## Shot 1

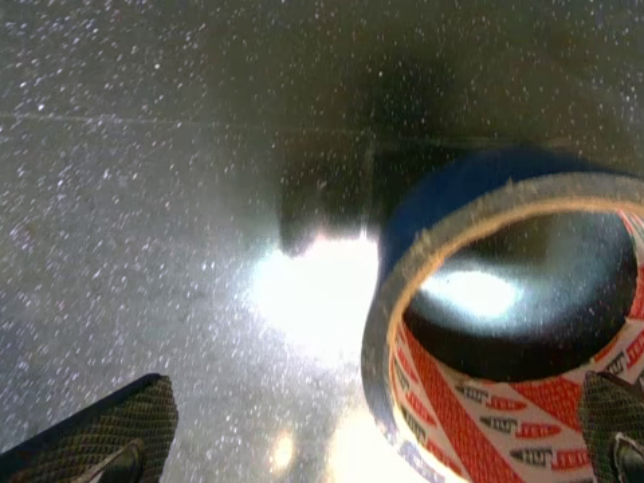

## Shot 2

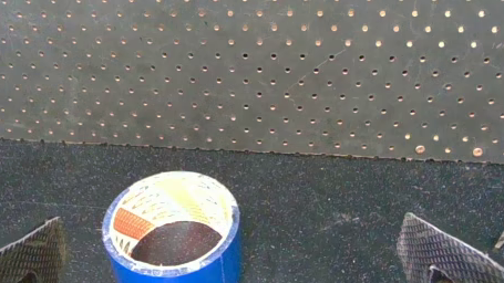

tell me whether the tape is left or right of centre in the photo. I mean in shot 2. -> left
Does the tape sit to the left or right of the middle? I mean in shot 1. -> right
